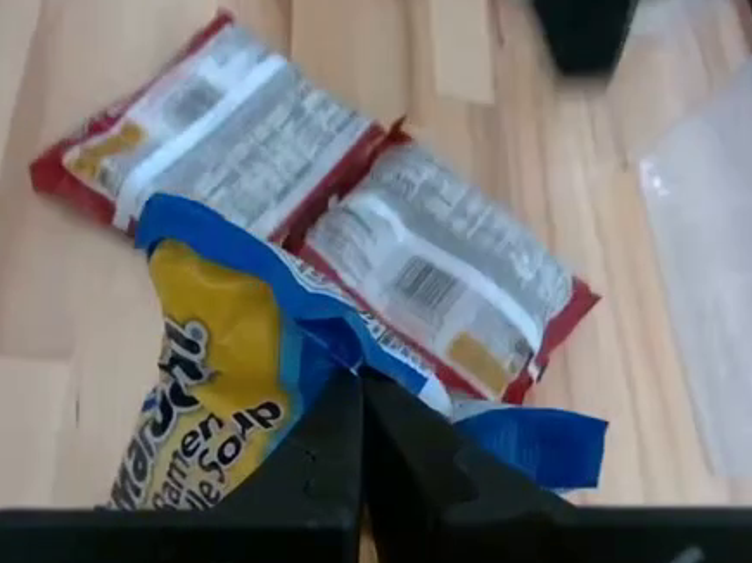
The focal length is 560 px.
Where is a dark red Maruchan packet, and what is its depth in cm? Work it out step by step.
Pixel: (420, 244)
Opposite edges: (349, 194), (547, 358)
Size in the image = √((547 − 349)² + (358 − 194)²) = 257 px
Physical size ≈ 13.2 cm
Depth = focal length × physical size ÷ size in the image = 560 × 13.2 ÷ 257 = 28.8 cm
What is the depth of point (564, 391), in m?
0.306
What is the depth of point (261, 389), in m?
0.117
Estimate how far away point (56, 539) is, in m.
0.034
